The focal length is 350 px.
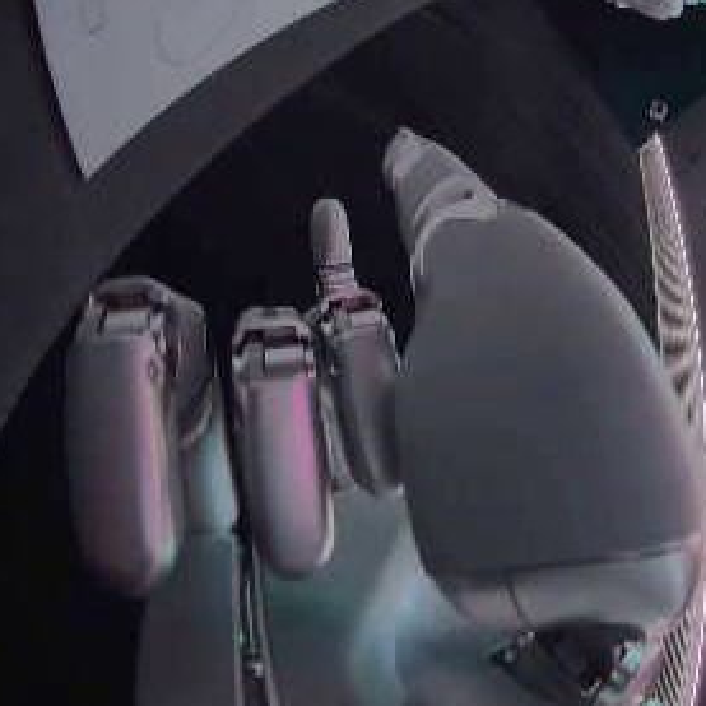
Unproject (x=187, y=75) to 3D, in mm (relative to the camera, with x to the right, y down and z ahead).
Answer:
(-120, -140, 189)

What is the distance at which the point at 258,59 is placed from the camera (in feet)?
0.88

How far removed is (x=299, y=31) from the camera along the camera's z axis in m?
0.28

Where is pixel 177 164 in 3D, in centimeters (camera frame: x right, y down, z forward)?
(-16.5, -12.7, 27.5)

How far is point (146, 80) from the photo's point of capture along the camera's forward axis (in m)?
0.16

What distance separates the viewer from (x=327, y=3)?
0.866ft

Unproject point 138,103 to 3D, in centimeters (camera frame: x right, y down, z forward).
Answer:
(-13.8, -11.2, 16.9)

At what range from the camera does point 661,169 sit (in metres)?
1.77

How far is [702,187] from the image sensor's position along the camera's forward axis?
1399 millimetres

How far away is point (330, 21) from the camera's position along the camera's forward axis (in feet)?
1.03

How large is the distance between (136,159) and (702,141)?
313.5cm

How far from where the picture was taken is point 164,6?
0.13m

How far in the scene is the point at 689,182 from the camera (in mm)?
1507
